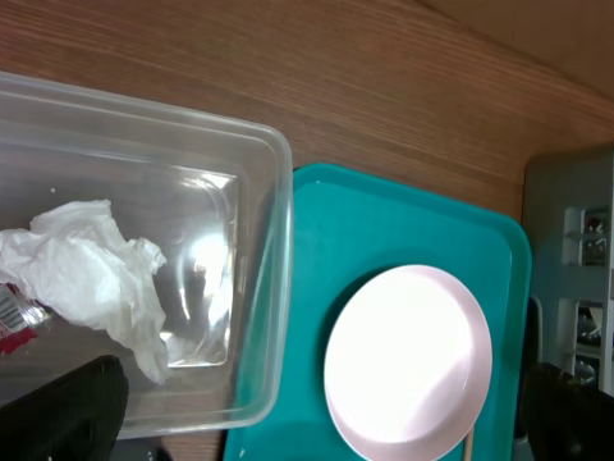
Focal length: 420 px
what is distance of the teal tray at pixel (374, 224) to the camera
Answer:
40.6 cm.
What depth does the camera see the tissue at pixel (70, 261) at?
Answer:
25.7 cm.
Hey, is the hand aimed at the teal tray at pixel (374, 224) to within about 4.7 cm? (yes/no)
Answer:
No.
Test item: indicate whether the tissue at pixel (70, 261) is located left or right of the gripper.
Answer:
Left.
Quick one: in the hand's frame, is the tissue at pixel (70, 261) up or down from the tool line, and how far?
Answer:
Down by 5.8 cm.
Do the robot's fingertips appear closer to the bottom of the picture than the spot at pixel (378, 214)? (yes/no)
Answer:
Yes.
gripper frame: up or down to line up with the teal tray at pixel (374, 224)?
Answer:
Down.
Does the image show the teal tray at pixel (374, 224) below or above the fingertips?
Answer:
Above.
